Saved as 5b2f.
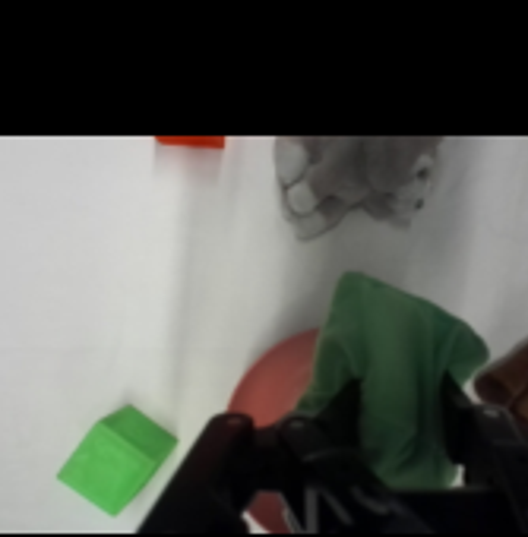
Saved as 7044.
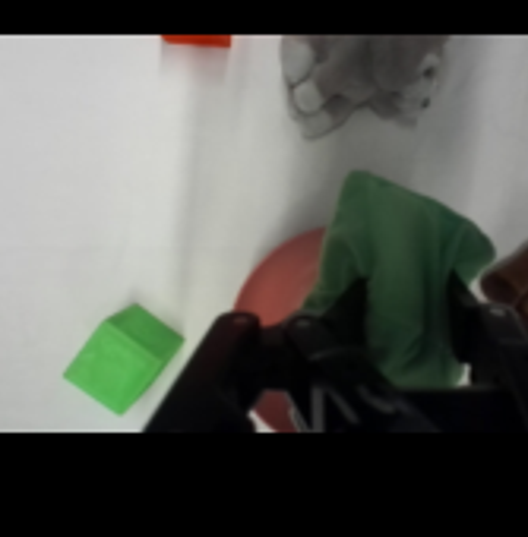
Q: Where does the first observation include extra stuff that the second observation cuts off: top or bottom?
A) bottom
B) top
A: B
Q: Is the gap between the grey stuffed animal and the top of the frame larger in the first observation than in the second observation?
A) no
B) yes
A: B
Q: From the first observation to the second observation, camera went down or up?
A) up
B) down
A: B
